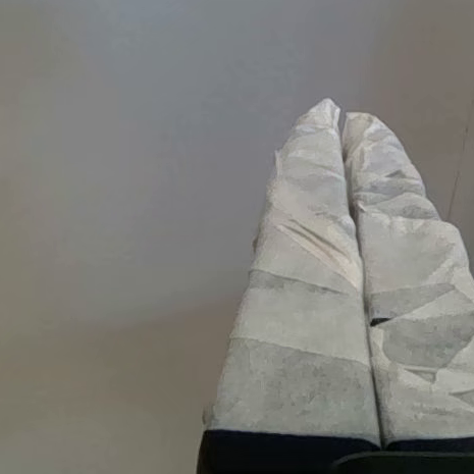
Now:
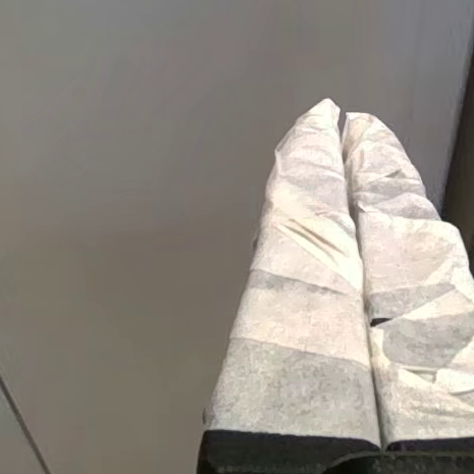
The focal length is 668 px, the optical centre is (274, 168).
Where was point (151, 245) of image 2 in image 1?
[130, 403]
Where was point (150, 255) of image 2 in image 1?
[129, 414]
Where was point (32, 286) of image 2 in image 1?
out of view
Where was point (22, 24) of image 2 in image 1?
out of view
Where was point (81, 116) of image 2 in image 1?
[30, 281]
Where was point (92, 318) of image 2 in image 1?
out of view
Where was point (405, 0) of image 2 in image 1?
[452, 106]
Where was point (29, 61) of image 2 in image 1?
out of view
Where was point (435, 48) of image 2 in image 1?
out of view
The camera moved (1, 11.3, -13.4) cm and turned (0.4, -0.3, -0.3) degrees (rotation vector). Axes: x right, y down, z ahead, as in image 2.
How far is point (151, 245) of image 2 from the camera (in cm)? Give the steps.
In image 1: (130, 403)
Lens distortion: small
Without the rotation = (130, 403) rotated by (-0.4, 0.3, 0.3) degrees = (132, 407)
Parallax in y = 407 - 245 = 162 px
Pixels from centre = 407 - 168 = 239 px
Depth = (focal length * move down - pixels from centre * move ahead) / parallax = (668 * 11.3 - 239 * (-13.4)) / 162 = (7548.4 - (-3202.6)) / 162 = 10751 / 162 = 66.4 cm
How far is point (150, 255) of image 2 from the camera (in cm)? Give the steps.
In image 1: (129, 414)
Lens distortion: small
Without the rotation = (129, 414) rotated by (-0.4, 0.3, 0.3) degrees = (131, 418)
Parallax in y = 418 - 255 = 163 px
Pixels from centre = 418 - 168 = 250 px
Depth = (focal length * move down - pixels from centre * move ahead) / parallax = (668 * 11.3 - 250 * (-13.4)) / 163 = (7548.4 - (-3350)) / 163 = 10898.4 / 163 = 66.9 cm
